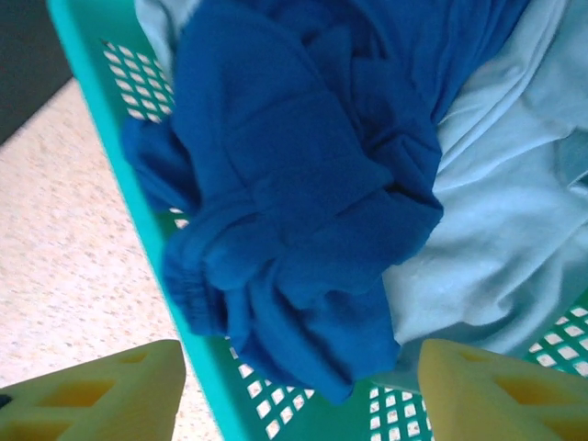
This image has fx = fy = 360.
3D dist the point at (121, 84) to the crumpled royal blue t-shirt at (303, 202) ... 154mm
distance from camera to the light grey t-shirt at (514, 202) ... 168mm
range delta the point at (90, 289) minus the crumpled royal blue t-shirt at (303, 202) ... 199mm
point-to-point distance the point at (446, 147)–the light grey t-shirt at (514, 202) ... 41mm
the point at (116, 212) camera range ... 321mm
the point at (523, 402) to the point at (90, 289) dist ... 346mm
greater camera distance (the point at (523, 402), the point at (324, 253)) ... the point at (324, 253)
